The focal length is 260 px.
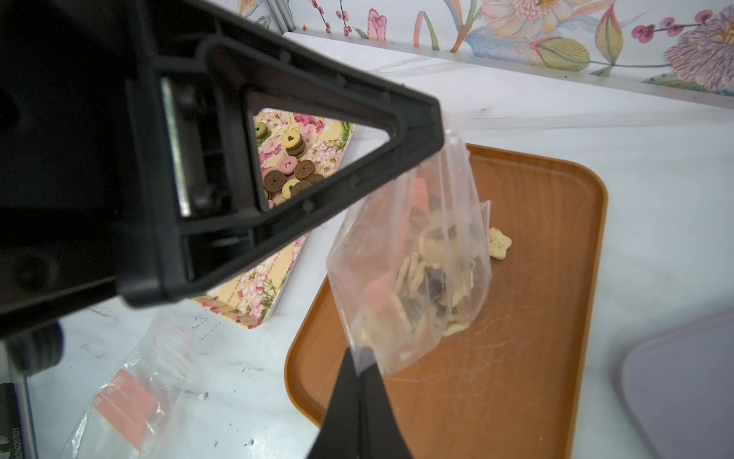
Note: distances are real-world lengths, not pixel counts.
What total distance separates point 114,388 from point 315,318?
0.764 ft

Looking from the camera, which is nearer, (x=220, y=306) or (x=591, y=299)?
(x=591, y=299)

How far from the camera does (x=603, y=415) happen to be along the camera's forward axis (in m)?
0.183

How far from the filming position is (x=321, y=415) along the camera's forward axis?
22.7cm

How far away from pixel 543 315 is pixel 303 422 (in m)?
0.228

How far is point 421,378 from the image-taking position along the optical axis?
0.221 meters

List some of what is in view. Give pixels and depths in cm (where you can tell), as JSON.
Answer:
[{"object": "brown tray", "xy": [536, 318], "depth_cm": 21.7}, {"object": "clear ziploc bag", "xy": [409, 270]}, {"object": "floral tray", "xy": [254, 293], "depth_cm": 30.3}]

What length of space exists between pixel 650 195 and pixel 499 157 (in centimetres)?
13.2

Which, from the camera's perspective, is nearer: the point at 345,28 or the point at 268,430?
the point at 268,430

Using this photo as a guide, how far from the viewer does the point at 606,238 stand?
23.3cm

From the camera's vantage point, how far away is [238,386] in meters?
0.262

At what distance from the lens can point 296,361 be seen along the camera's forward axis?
10.02 inches

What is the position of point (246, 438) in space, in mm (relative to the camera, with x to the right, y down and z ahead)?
(-105, 190, 239)

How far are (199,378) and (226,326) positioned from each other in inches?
2.09

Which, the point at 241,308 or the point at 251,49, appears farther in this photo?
the point at 241,308

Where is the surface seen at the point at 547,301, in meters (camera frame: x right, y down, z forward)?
(0.163, 0.065, 0.221)

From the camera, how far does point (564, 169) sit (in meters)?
0.264

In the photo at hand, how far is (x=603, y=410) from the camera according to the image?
18.4 cm
